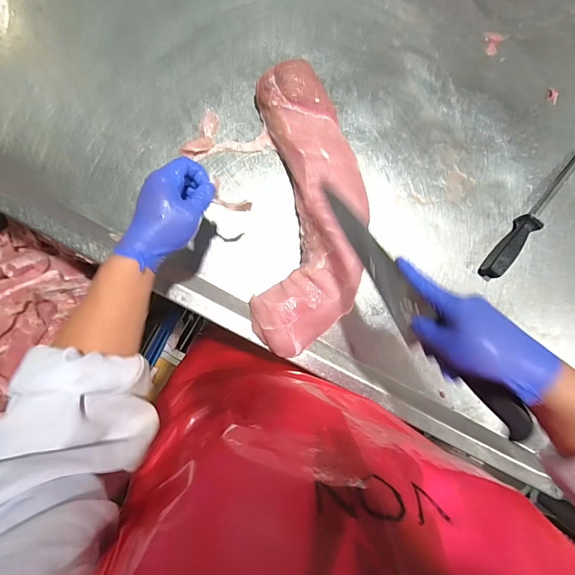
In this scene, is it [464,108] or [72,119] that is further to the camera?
[464,108]

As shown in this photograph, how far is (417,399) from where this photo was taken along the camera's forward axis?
0.573 m

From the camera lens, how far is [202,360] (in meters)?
0.662

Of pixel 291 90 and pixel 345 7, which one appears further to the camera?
pixel 345 7

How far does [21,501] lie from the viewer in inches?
8.76

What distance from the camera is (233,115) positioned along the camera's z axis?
56.0cm

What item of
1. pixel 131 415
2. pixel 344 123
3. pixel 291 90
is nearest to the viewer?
pixel 131 415

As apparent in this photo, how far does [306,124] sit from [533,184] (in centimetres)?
42.1

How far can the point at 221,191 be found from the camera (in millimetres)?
550

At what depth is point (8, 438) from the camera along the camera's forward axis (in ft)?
0.926

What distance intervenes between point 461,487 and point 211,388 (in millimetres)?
329

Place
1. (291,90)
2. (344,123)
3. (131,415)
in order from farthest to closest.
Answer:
(344,123), (291,90), (131,415)

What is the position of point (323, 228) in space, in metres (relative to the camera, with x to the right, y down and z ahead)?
(0.054, -0.088, 0.508)

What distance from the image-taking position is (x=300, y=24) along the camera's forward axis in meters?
0.573

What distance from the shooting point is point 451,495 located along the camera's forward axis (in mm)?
233

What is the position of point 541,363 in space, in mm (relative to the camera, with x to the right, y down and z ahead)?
(221, 66, 296)

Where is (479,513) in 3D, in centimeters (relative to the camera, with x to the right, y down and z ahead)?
(12.5, 14.7, 22.0)

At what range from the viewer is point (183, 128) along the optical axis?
21.77 inches

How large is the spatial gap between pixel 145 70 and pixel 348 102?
335 millimetres

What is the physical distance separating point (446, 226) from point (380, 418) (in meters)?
0.369

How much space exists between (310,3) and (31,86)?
1.555ft

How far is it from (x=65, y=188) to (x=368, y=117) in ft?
1.653
